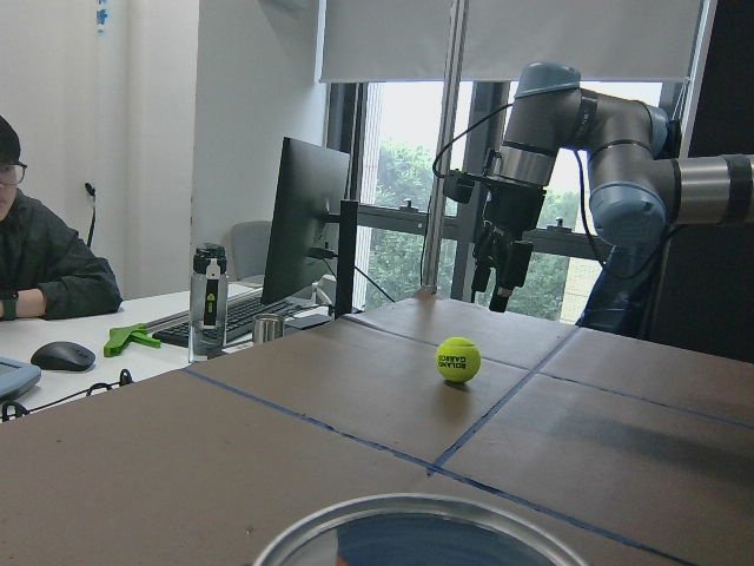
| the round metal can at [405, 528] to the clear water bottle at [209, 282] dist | 666 mm. |
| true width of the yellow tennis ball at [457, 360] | 64 mm. |
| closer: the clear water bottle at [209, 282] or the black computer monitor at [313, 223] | The clear water bottle. |
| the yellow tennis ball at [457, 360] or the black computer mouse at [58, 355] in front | The yellow tennis ball. |
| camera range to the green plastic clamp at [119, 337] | 1115 mm. |
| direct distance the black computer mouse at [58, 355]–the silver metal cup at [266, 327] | 370 mm. |
